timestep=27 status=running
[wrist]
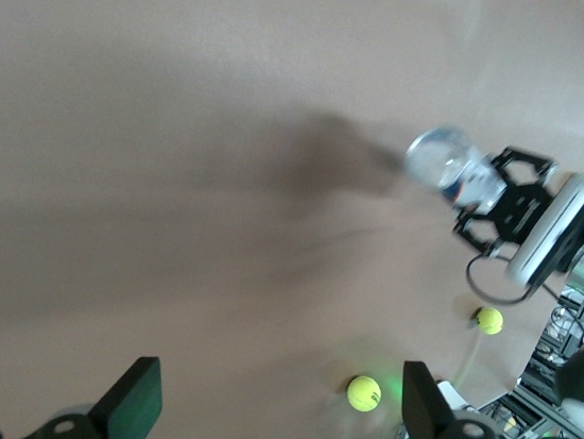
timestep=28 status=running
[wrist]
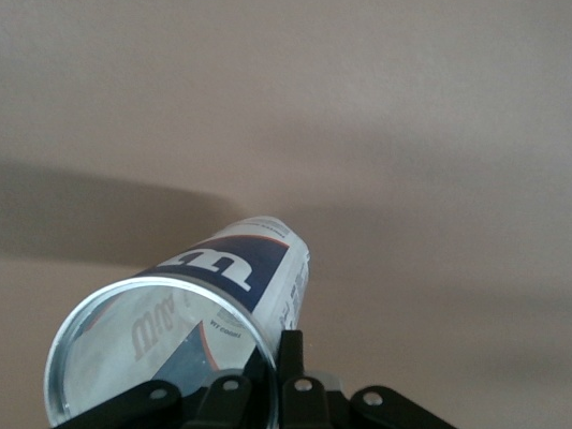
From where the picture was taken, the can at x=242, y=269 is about 16.8 cm away.
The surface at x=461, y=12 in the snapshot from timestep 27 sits 62.3 cm from the camera.
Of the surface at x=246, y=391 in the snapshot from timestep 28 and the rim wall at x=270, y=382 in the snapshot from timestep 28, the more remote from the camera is the rim wall at x=270, y=382 in the snapshot from timestep 28.
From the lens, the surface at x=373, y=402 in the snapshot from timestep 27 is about 80.9 cm away.
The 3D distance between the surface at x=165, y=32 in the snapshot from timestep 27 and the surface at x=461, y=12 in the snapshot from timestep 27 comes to 46.1 cm.
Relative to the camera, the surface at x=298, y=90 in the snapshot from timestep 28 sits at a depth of 37.0 cm.
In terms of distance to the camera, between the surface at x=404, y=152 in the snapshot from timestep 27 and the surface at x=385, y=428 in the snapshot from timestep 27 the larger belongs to the surface at x=385, y=428 in the snapshot from timestep 27.
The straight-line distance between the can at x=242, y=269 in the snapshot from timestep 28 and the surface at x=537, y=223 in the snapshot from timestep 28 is 44.3 cm.
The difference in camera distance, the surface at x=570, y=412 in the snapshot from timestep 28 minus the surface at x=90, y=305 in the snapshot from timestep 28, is 45.1 cm.
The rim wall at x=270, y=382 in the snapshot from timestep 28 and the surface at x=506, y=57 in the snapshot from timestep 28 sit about 41.0 cm from each other.
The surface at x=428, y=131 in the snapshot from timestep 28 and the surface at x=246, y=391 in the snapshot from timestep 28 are 35.8 cm apart.
